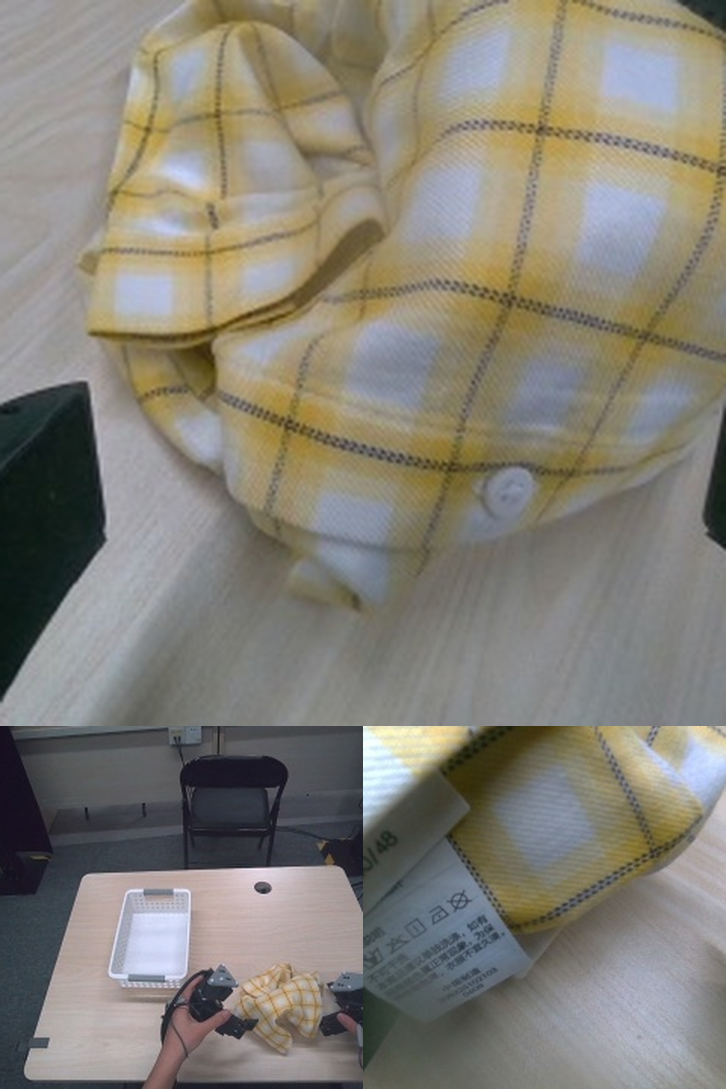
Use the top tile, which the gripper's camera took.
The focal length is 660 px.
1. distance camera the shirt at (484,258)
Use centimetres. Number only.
10
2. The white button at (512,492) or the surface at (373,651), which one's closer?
white button at (512,492)
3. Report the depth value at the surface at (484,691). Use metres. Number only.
0.15
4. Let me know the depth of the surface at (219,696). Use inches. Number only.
5
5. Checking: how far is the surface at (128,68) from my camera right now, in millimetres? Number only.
218
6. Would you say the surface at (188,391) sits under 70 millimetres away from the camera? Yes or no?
No
